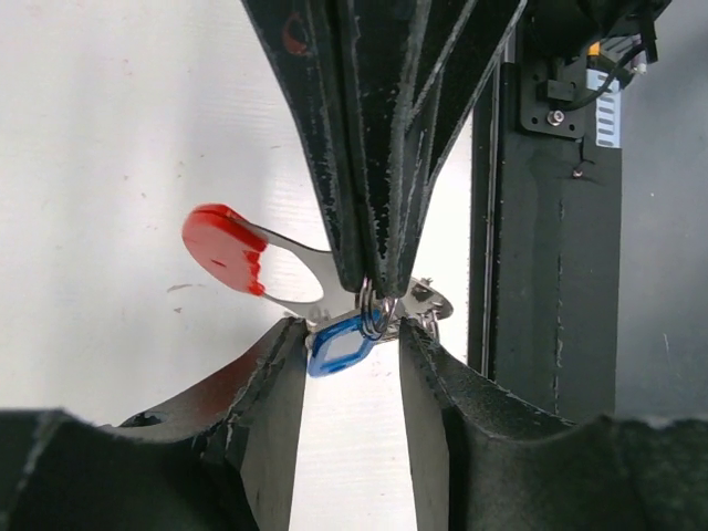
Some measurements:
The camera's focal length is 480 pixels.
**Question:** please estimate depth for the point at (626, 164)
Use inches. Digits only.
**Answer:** 18.1

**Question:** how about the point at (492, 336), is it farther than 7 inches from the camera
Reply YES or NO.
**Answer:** YES

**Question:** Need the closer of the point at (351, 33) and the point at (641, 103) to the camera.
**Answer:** point at (351, 33)

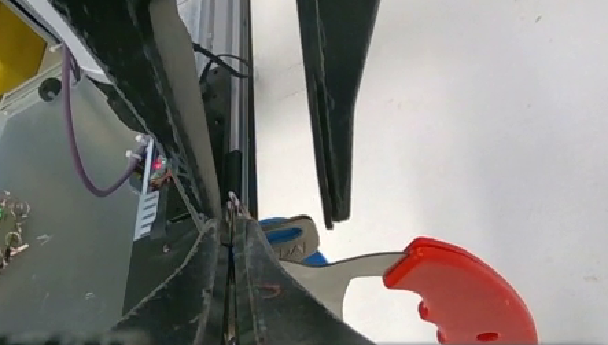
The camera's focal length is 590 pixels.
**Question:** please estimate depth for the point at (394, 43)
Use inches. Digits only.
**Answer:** 22.6

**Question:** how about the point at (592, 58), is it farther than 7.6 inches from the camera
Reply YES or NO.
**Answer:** YES

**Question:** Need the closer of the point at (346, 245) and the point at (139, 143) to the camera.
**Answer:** point at (346, 245)

